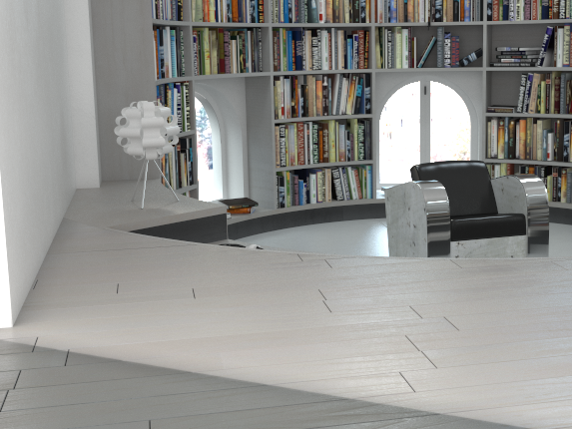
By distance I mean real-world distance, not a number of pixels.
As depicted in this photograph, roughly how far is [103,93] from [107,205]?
1027 mm

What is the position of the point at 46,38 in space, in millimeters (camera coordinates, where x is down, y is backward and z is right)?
(-774, -3947, -1047)

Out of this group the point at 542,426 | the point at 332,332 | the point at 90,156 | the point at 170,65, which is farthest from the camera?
the point at 170,65

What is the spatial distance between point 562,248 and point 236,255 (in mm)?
3628

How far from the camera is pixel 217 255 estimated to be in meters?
3.42

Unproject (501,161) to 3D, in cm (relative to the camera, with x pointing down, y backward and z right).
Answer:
(-45, -735, 182)

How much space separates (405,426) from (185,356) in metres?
0.70

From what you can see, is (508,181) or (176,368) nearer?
(176,368)

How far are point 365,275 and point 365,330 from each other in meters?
0.60

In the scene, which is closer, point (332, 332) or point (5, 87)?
point (332, 332)

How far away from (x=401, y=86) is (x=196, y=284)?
5.22 metres

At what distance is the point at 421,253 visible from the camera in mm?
5280

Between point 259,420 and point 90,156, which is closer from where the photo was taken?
point 259,420

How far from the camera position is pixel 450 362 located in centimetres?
221

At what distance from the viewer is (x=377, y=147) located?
314 inches

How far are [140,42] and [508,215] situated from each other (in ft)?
8.06

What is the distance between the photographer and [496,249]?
5.31m

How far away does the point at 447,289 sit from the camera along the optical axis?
2854mm

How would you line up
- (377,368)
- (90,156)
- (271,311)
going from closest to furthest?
(377,368) < (271,311) < (90,156)

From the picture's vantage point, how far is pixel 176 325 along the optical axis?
102 inches

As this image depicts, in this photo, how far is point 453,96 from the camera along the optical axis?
109 ft

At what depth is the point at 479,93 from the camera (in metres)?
7.66

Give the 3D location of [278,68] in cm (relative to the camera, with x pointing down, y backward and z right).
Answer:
(-118, -714, -6)
